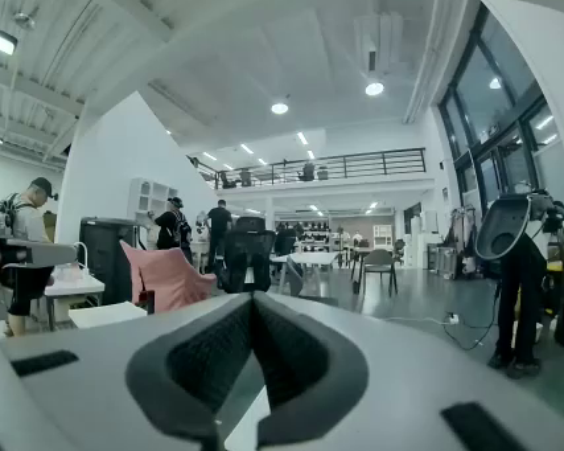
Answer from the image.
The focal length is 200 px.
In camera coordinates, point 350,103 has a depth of five hundred seventy-three centimetres.
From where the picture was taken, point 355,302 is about two hundred eighty-five centimetres away.
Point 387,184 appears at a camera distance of five hundred forty-four centimetres.
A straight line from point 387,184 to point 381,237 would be two hundred forty centimetres long.
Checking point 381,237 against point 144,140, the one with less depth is point 144,140.
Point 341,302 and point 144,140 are four hundred thirty-two centimetres apart.
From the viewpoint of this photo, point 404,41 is three hundred twenty centimetres away.
